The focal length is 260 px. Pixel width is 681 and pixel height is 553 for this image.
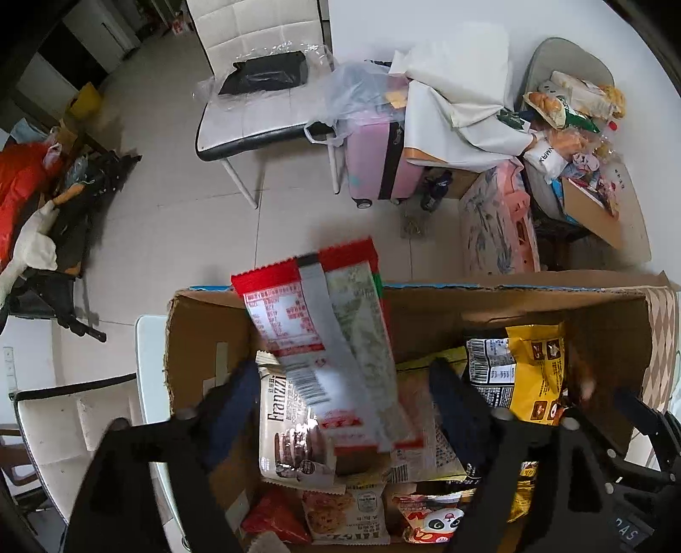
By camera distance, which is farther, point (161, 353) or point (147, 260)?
point (147, 260)

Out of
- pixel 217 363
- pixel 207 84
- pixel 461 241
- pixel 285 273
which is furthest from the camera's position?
pixel 461 241

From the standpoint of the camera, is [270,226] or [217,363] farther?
[270,226]

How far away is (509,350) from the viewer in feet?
0.587

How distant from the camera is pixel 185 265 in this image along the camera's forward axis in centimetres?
98.5

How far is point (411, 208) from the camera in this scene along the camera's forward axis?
0.991 metres

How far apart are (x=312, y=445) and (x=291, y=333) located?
0.114 m

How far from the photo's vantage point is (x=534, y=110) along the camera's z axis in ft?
1.616

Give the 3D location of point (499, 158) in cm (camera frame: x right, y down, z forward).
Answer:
(44.6, -38.2, 59.0)

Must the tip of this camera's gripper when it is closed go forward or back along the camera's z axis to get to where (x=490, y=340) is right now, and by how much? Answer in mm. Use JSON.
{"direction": "forward", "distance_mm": 55}

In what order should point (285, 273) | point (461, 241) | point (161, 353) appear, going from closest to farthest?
1. point (285, 273)
2. point (161, 353)
3. point (461, 241)

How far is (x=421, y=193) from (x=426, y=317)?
2.895 ft

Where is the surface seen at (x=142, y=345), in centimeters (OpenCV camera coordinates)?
(-23.4, 6.4, 23.1)

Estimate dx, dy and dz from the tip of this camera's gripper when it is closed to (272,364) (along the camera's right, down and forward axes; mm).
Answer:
(-54, 21, 55)

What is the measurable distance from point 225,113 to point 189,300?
0.768m

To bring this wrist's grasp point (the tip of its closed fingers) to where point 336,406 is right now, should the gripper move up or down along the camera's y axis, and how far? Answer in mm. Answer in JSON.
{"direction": "down", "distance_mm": 31}

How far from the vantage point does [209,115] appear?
1.972 feet

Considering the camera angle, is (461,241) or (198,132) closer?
(198,132)

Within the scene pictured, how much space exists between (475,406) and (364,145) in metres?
0.673

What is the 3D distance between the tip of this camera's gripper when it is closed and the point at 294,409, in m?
0.081

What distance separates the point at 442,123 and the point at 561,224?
18.30 inches

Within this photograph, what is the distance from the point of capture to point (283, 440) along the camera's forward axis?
0.176 metres

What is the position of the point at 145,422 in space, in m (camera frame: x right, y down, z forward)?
(-0.244, 0.161, 0.219)

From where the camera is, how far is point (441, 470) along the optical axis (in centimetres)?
15.7

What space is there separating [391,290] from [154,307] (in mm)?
1245

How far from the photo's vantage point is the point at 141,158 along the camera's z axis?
1093mm

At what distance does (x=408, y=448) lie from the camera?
0.510 feet
